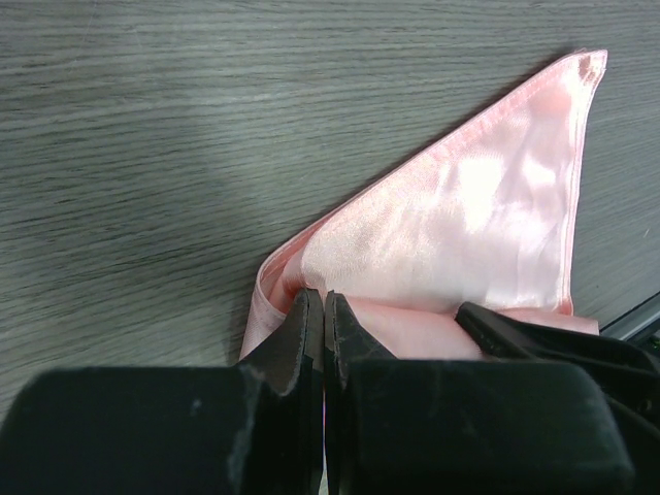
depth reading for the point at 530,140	7.4 inches
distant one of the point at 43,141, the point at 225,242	The point at 225,242
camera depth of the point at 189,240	4.7 inches
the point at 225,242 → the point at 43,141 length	2.1 inches
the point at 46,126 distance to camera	3.6 inches
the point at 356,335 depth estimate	3.8 inches
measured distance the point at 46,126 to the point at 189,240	1.8 inches
